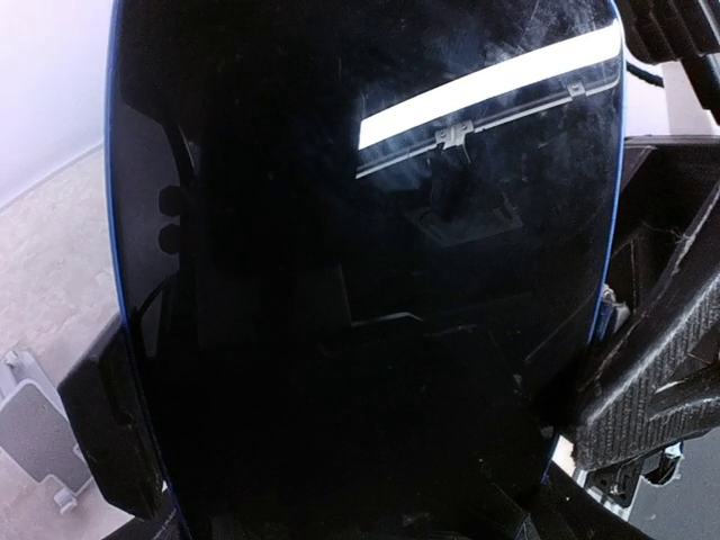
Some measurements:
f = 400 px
<question>How far does pixel (50, 195) lie from the point of view of this shot?</question>
<answer>39.2 cm</answer>
<question>Which is at a greater distance from the camera, pixel (210, 524) or pixel (74, 122)?</question>
<answer>Pixel (74, 122)</answer>
<question>Work out how far pixel (210, 74) is from the camera's viewpoint.</question>
<answer>4.1 cm</answer>
<question>Distance, pixel (50, 195) to pixel (210, 74)?</question>
<answer>52.0 cm</answer>
<question>Between pixel (465, 212) and pixel (293, 268), how far is it?</question>
<answer>2.3 cm</answer>
